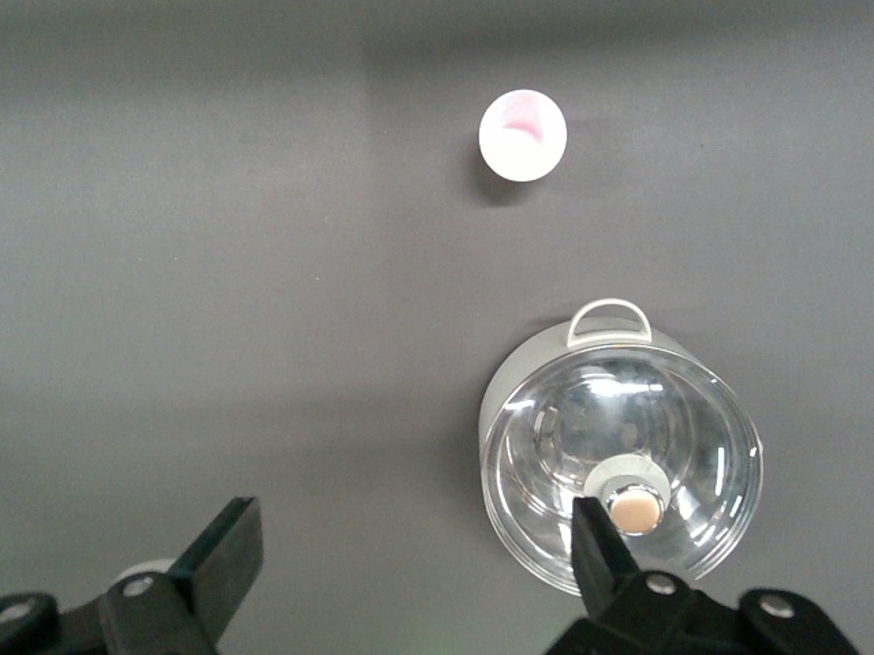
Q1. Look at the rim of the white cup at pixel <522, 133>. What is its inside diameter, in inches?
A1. 2.7 in

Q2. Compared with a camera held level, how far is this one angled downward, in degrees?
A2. 79°

